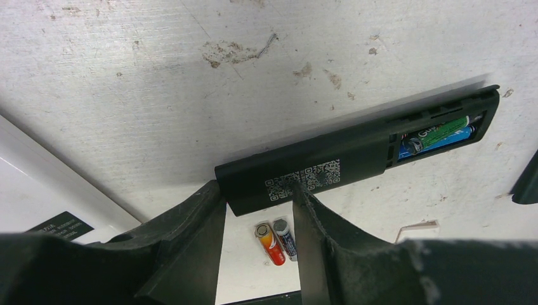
> How far ahead of the fingertips is the green battery located at (420, 139), measured along the gripper's pointing direction? I need it in centimetres.
1.7 cm
> How far does the TCP still need to travel forward to reach the level of the blue battery located at (462, 135)? I need it in centimetres.
2.4 cm
> Is the green battery located at (420, 139) right of the gripper or left of it?
[A] right [B] left
A
> If I wanted my jaws lined up with the blue battery located at (462, 135), how far would I slide sideways?
[A] left 11.2 cm [B] right 11.2 cm
B
